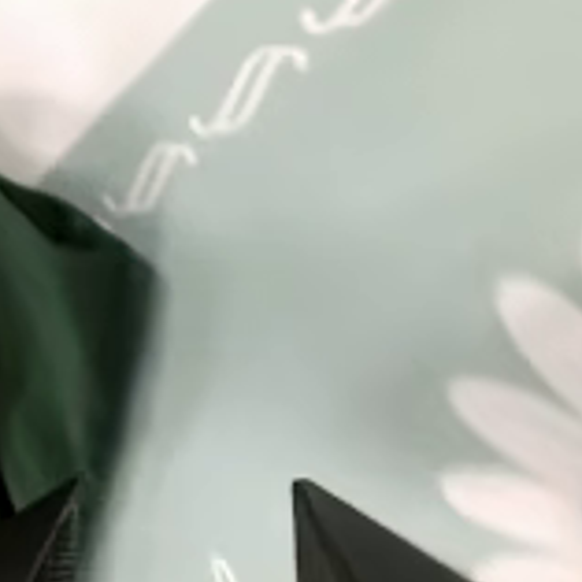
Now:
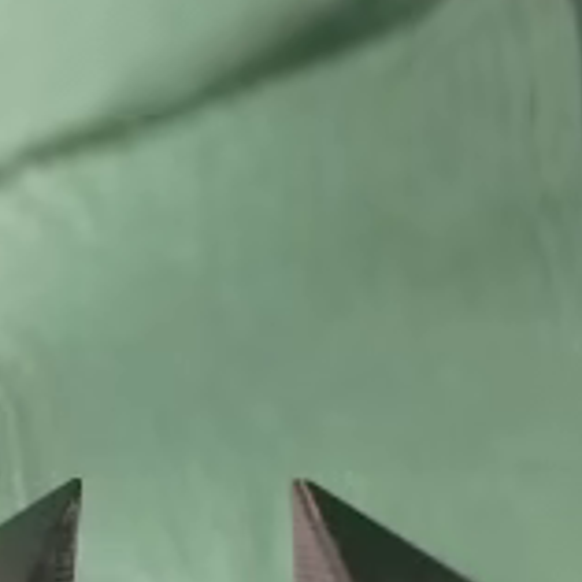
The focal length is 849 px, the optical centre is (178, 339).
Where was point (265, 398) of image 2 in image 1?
hidden
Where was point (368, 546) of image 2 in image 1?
on the gripper
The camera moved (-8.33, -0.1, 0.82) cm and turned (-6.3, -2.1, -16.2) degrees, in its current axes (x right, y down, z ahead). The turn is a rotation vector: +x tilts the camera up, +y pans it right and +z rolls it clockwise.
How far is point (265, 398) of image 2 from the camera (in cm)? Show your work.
In image 1: hidden, so can't triangulate
Depth by eye ≈ 30.7 cm
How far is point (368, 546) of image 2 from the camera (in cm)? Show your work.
In image 1: it moves with the camera, so can't triangulate
Depth by eye ≈ 15.4 cm
